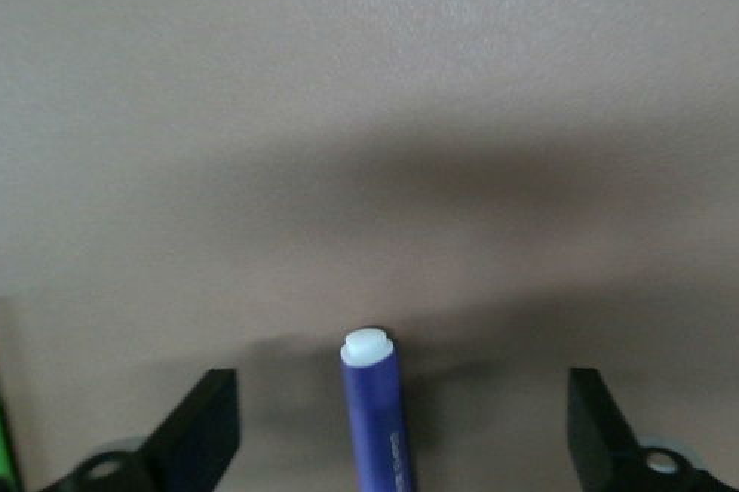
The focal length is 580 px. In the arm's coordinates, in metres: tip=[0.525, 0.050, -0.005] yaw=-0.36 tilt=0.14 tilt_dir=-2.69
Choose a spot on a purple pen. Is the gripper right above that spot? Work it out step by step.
Purple pen: at (377, 433)
Going straight down, the gripper lands at: (403, 383)
Gap right in the picture: about -0.005 m
Gap up in the picture: about -0.007 m
Picture right, in the arm's axes = (cos(yaw), sin(yaw)) = (cos(-0.36), sin(-0.36)) = (0.936, -0.352)
Picture up, in the arm's axes = (-sin(yaw), cos(yaw)) = (0.352, 0.936)
Move = gap right * picture right + gap up * picture up = -0.005 * (0.936, -0.352) + (-0.007) * (0.352, 0.936) = (-0.007, -0.005) m
Goal = tip + move = (0.525, 0.050) + (-0.007, -0.005) = (0.518, 0.045) m
Length of the move = sqrt((-0.007)^2 + (-0.005)^2) = 0.009 m
Lined up (within 0.02 m)? 0.009 < 0.02, so yes
